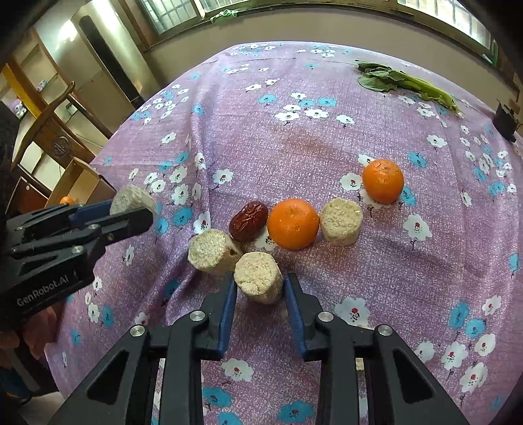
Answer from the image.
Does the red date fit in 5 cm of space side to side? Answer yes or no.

yes

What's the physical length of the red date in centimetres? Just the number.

3.3

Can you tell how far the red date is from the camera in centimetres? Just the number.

13.7

